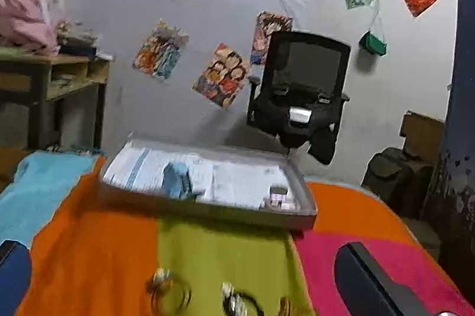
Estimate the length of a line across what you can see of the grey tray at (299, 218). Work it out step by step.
Actual span ≈ 36.2 cm
Edges: (101, 169), (311, 194)
Span in pixels = √((311 - 101)² + (194 - 169)²) = 211 px
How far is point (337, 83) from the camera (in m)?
1.825
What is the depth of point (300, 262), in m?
0.500
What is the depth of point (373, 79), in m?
2.378
